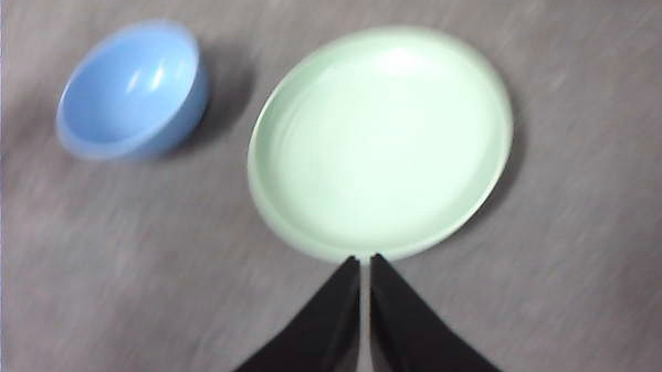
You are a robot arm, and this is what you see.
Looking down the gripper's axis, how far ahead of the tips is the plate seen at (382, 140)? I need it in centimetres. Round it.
27 centimetres
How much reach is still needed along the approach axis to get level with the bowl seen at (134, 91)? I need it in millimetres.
363 millimetres
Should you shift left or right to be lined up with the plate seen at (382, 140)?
right
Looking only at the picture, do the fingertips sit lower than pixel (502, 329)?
no
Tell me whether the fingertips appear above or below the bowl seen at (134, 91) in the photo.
below
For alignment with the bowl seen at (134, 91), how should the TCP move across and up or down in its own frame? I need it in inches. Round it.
left by 9 inches; down by 2 inches
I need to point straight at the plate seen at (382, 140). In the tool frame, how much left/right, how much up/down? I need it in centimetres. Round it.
right by 2 centimetres; down by 6 centimetres
